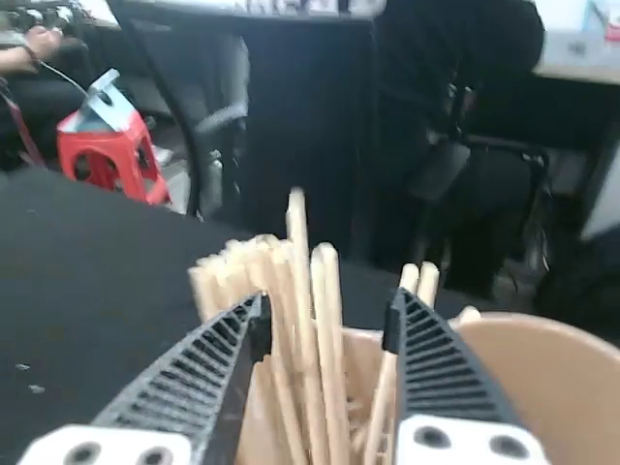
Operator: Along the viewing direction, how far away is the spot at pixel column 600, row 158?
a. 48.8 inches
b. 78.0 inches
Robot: a.
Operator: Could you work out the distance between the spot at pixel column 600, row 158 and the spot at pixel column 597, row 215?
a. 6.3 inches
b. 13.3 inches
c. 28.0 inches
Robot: a.
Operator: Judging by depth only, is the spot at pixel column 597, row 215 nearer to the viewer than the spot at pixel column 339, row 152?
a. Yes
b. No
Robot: b.
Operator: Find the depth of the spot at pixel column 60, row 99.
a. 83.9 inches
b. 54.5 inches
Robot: b.
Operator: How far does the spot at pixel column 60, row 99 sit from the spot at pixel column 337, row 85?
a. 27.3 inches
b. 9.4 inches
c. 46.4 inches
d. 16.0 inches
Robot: c.
